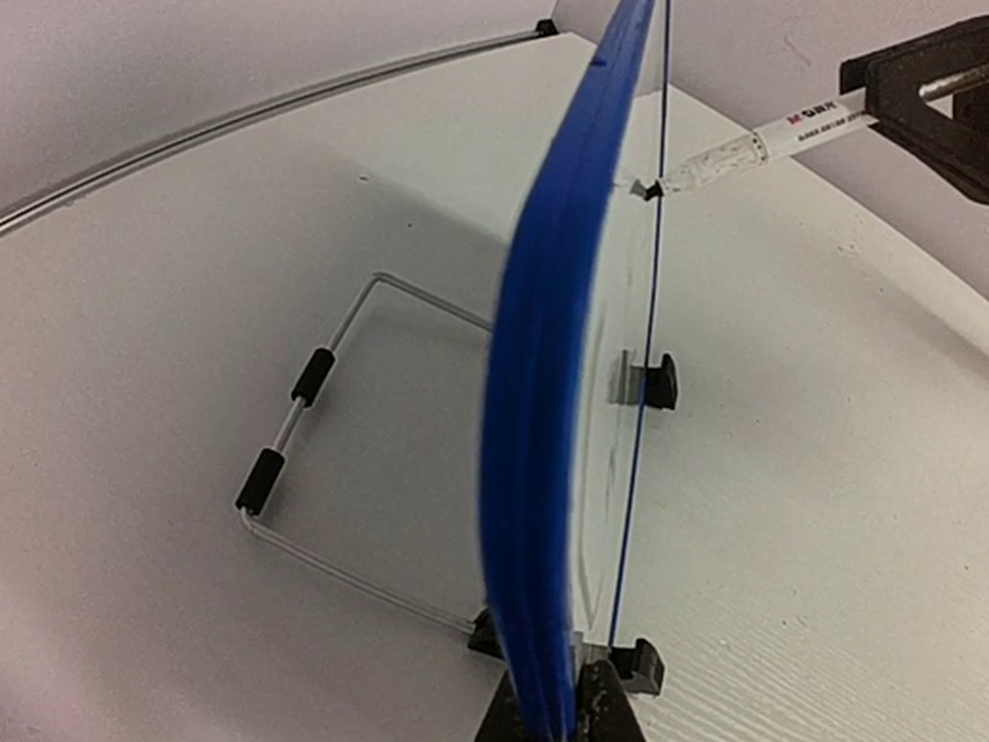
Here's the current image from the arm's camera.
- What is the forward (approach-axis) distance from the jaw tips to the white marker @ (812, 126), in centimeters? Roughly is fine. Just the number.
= 11
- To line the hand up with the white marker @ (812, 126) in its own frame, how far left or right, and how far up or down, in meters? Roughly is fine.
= right: 0.07, then up: 0.07
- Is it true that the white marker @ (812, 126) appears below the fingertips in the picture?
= no
